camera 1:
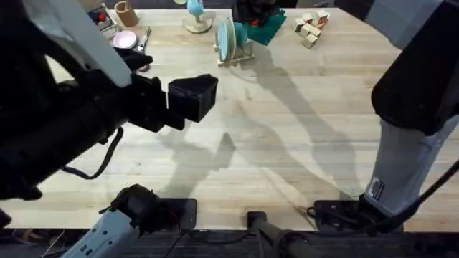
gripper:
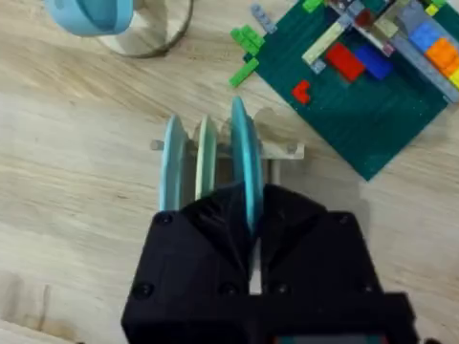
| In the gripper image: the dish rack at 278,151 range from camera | 30 centimetres |
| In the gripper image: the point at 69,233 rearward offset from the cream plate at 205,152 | 13 centimetres |
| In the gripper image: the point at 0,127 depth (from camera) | 36 centimetres |
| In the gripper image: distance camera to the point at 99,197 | 34 centimetres |
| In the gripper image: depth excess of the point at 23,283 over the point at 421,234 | 6 centimetres |
